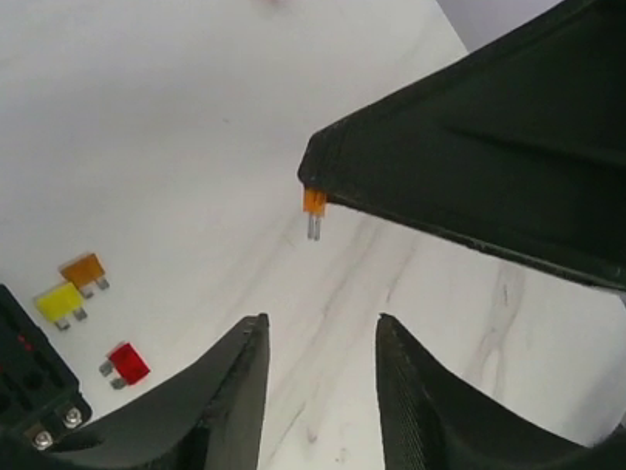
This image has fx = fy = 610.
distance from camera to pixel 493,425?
I'd estimate 78 mm.
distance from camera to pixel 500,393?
I'd estimate 440 mm.
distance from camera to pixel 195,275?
I'd estimate 339 mm.
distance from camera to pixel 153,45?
I'd estimate 398 mm.
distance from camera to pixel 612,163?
I'd estimate 123 mm.
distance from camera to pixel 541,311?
I'd estimate 516 mm.
